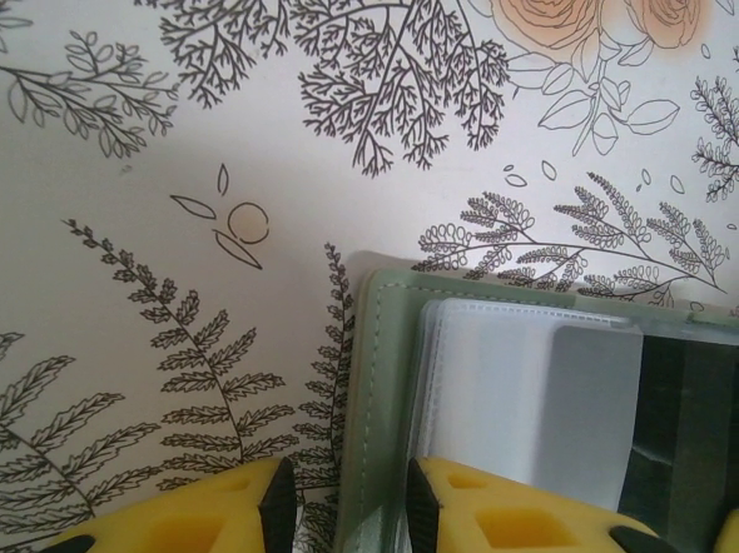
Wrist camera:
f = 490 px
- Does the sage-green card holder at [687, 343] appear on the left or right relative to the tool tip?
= right
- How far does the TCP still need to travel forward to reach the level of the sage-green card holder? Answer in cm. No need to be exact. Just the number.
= 5
